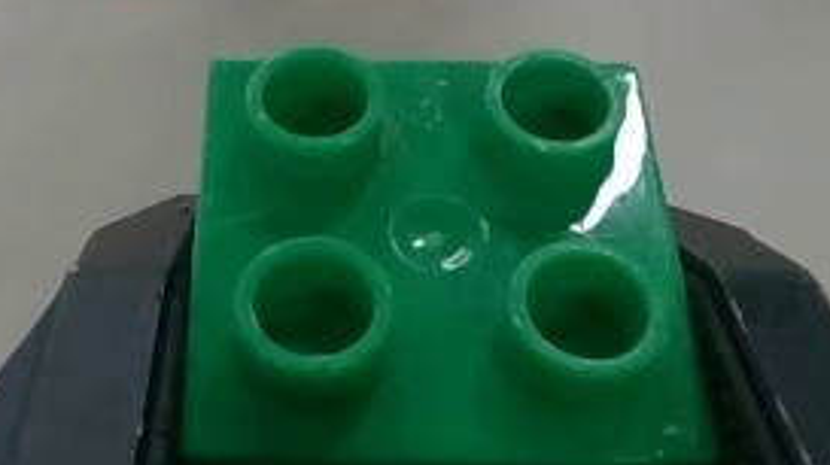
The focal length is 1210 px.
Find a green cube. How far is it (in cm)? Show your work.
Location: (448, 408)
Edges: (190, 349), (691, 349)
Span in the image = 691 − 190 = 501 px
Real span ≈ 3.0 cm
Distance = focal length × real span / span in the image = 1210 × 3.0 / 501 = 7.2 cm
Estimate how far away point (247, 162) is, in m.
0.079
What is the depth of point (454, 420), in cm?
7.0
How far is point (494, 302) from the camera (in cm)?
7.4
